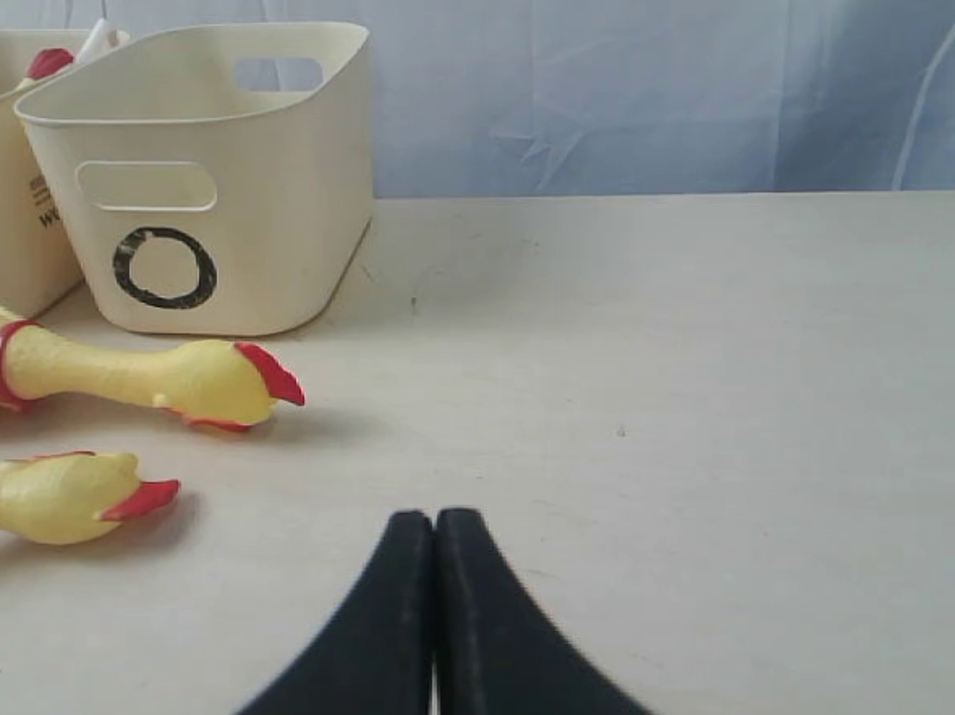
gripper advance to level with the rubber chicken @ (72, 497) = 20.2 cm
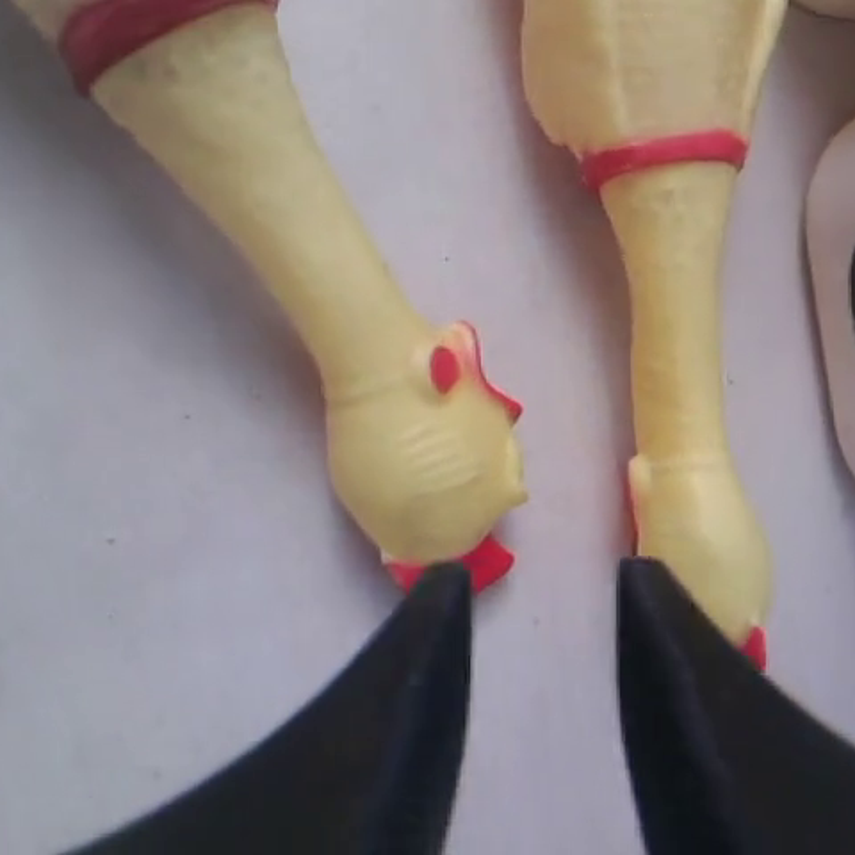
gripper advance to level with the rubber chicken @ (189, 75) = 9.1 cm
